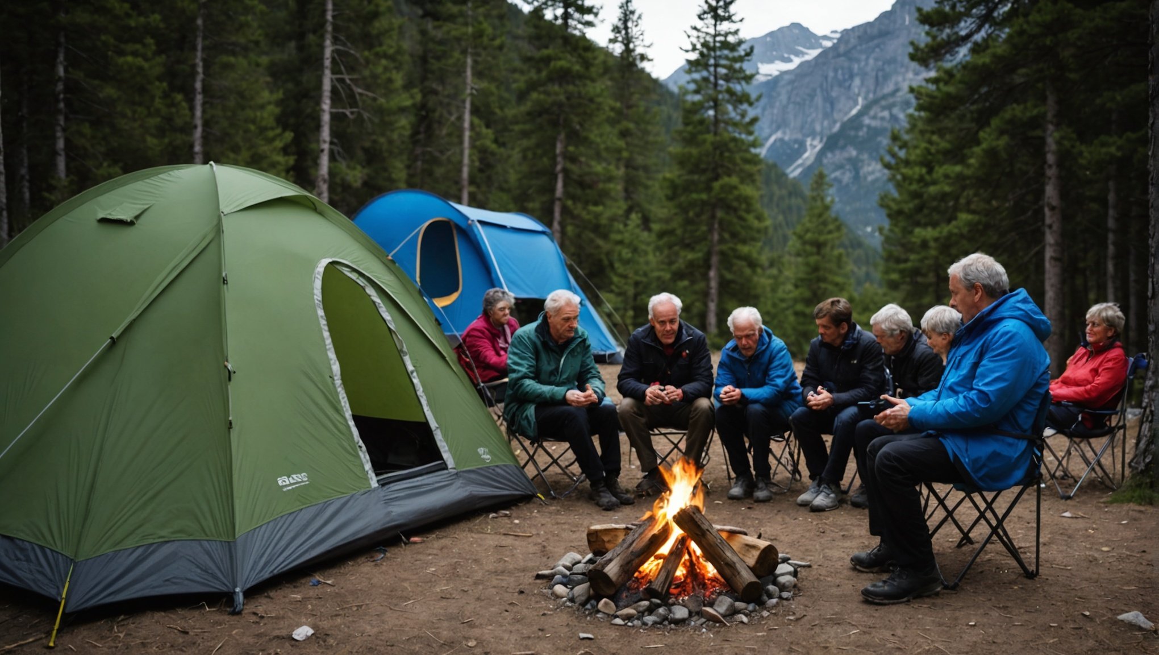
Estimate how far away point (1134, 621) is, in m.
3.06
